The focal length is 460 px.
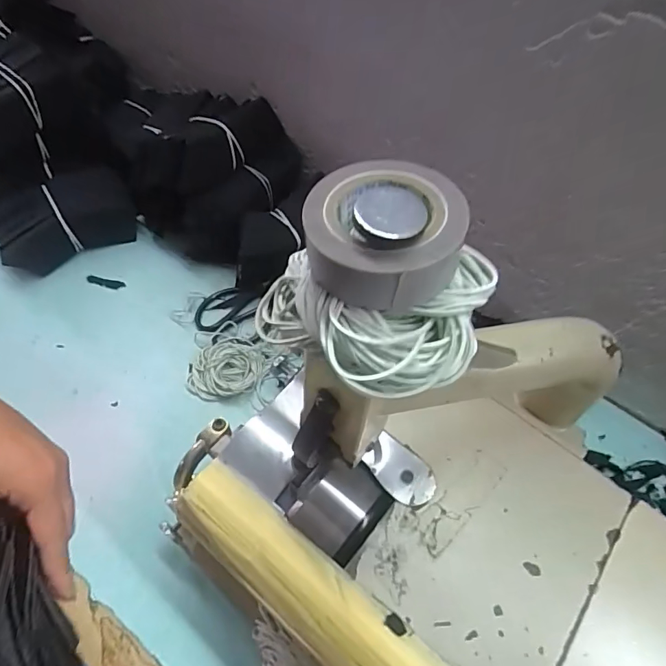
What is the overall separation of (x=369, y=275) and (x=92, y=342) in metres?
0.496

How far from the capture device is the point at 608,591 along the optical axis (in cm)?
29.7

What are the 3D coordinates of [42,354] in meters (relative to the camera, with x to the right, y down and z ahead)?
(-0.335, 0.025, 0.529)

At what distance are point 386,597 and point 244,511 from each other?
10.7 centimetres

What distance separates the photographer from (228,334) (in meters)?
0.549

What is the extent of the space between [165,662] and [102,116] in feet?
2.065

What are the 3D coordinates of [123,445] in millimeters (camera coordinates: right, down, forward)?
(-219, 118, 477)

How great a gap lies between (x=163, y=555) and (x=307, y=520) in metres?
0.183

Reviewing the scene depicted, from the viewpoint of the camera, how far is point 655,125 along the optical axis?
34.7cm

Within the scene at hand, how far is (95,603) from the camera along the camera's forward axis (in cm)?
40.1

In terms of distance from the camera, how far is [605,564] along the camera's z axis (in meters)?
0.305

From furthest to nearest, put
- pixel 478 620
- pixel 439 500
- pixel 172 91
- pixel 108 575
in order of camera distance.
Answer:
1. pixel 172 91
2. pixel 108 575
3. pixel 439 500
4. pixel 478 620

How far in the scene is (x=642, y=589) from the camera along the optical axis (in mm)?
300

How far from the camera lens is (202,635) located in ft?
1.285

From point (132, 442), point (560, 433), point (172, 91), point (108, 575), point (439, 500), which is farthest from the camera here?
point (172, 91)

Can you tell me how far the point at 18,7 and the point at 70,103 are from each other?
324 millimetres

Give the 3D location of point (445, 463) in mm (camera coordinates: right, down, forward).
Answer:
(83, 97, 338)

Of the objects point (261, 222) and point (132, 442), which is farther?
point (261, 222)

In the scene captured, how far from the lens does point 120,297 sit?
1.892 ft

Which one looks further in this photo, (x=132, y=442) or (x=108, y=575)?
(x=132, y=442)

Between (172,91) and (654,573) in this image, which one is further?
(172,91)

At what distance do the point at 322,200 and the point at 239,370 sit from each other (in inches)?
15.23

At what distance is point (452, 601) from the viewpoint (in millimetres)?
289
